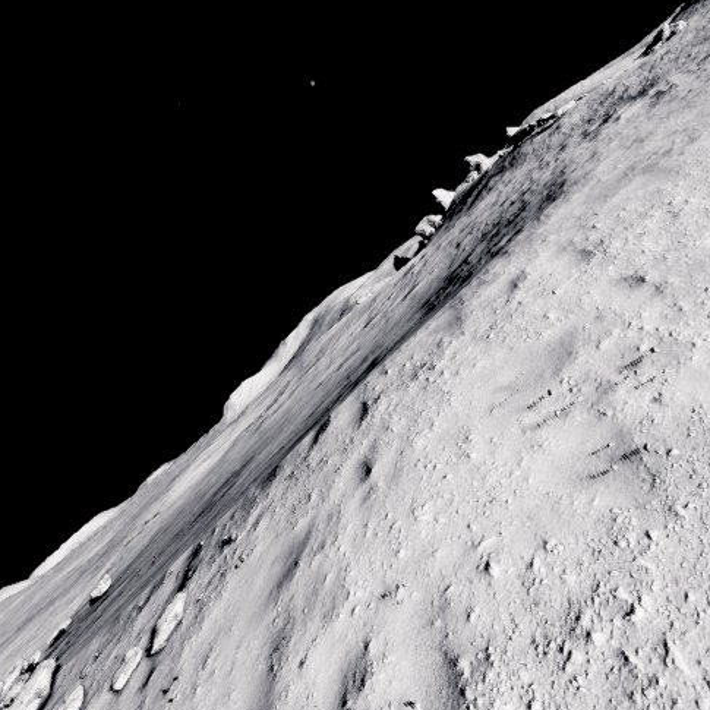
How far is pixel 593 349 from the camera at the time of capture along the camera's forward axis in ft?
17.1

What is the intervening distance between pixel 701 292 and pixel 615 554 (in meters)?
3.04

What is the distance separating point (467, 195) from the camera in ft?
133

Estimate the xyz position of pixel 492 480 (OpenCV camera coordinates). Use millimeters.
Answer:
(1348, 1213, 4656)

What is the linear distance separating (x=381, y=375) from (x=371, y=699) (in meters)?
4.71

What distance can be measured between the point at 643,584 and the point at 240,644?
4415 millimetres

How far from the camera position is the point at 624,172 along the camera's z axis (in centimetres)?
903

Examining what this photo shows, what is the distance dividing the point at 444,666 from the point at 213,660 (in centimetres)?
345

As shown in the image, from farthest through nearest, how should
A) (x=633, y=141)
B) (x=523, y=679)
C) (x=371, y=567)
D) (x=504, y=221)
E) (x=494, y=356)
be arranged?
1. (x=504, y=221)
2. (x=633, y=141)
3. (x=494, y=356)
4. (x=371, y=567)
5. (x=523, y=679)

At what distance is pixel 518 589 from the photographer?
145 inches

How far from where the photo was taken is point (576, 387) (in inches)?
194

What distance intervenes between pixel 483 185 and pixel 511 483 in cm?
3531

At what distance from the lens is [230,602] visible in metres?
6.45

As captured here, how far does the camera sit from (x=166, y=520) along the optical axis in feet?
61.2

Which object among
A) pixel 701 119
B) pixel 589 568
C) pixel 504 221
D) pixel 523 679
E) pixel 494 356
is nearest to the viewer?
pixel 523 679

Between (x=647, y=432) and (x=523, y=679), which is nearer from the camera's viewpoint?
(x=523, y=679)

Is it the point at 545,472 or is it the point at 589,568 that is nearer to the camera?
the point at 589,568

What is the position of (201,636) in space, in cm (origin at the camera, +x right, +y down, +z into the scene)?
(-199, 363, 641)

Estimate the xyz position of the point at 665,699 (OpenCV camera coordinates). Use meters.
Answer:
(1.70, 1.87, 2.68)

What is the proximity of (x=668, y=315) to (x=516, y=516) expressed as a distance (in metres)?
2.72

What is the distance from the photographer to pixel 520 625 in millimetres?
3472

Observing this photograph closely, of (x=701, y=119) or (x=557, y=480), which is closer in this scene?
(x=557, y=480)

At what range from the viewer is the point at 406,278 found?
24.8 metres
